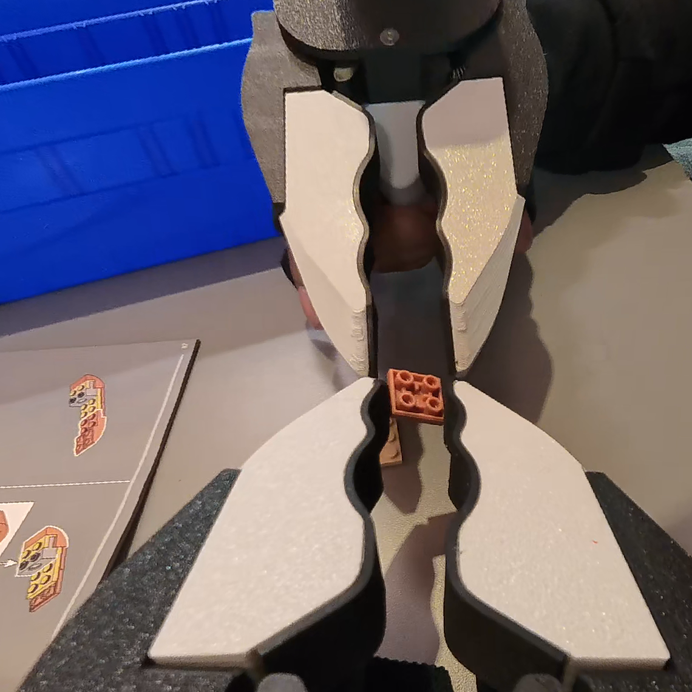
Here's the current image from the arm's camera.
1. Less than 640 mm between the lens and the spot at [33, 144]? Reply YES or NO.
YES.
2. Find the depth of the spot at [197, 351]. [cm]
27.0
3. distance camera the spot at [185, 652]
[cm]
6.0
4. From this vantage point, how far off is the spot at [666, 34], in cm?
29.3
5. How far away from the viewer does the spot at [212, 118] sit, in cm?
27.7
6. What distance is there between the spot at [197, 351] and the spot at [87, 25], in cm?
28.2
